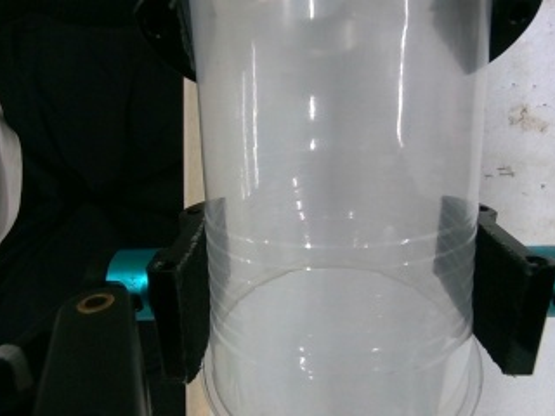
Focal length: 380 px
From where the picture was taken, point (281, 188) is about 6.6 cm away.
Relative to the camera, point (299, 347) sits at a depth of 6.9 cm.
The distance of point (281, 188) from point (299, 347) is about 2.9 cm.
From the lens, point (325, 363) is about 6.8 cm away.
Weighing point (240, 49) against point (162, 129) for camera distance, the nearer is point (240, 49).
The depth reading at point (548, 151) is 19.7 cm.
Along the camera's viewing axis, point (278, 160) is 6.5 cm out.
